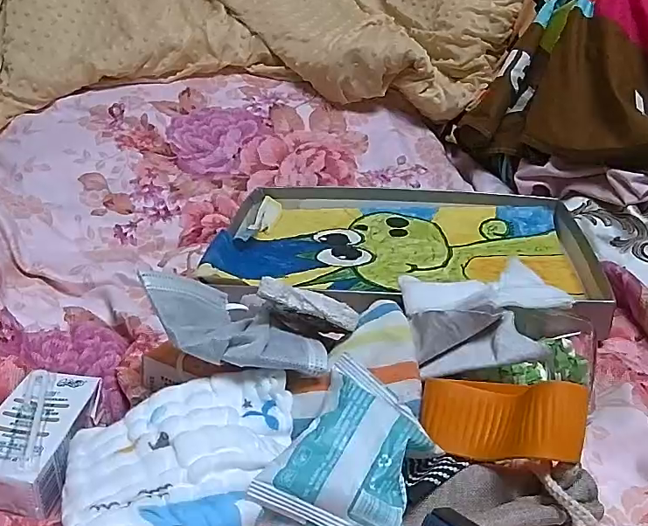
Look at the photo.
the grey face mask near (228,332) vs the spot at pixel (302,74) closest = The grey face mask near (228,332).
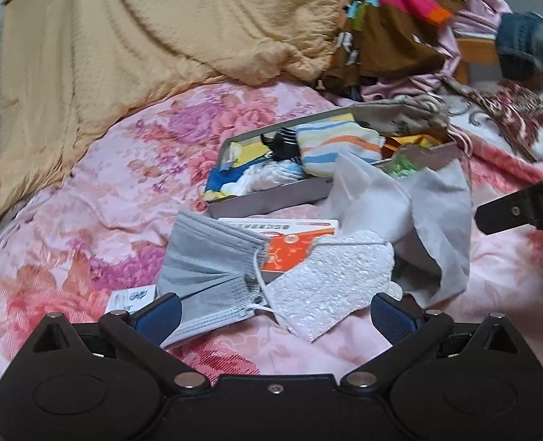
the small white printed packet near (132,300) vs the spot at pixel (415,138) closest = The small white printed packet near (132,300).
